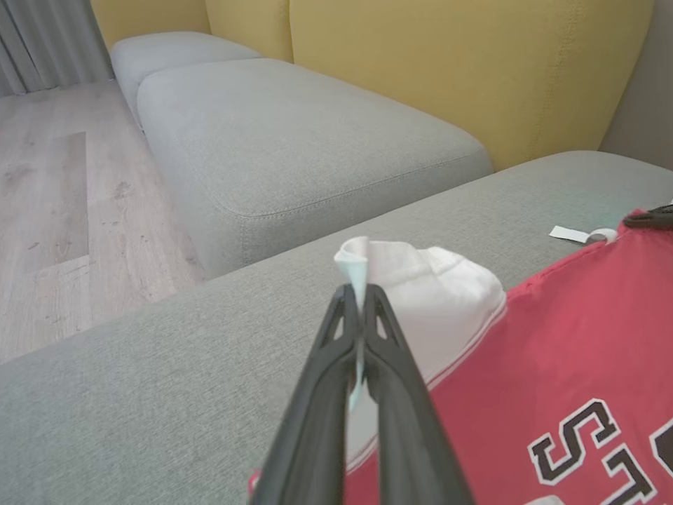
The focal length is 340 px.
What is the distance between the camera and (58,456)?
0.650ft

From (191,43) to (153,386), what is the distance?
188.5 cm

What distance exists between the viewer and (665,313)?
0.245 metres

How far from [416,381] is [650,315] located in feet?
0.943

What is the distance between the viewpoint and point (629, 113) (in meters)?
0.706

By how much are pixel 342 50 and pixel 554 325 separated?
1107 millimetres

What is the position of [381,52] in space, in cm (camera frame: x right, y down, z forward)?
(12.1, -54.2, 93.8)

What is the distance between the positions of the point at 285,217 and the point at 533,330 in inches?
13.92

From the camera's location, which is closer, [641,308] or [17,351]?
[641,308]

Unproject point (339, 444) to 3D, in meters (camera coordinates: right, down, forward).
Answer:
(0.001, 0.035, 0.061)

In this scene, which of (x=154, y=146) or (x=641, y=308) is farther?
(x=154, y=146)

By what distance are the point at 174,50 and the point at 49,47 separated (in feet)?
5.884

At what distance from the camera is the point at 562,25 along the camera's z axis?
55.4 cm

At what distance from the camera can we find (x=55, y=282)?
89.5 cm

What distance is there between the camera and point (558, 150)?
680 millimetres

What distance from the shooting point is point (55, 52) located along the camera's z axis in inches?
100.44

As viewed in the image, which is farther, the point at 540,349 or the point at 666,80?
the point at 666,80

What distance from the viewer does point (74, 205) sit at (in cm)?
120.2

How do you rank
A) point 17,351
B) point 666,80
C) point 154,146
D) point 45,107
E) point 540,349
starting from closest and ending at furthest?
point 540,349 < point 666,80 < point 17,351 < point 154,146 < point 45,107

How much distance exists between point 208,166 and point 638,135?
2.935ft

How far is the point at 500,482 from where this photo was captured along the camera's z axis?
0.538 ft

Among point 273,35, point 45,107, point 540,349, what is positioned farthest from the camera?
point 45,107

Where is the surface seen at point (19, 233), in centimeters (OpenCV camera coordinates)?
(-97.3, -5.7, 107.4)
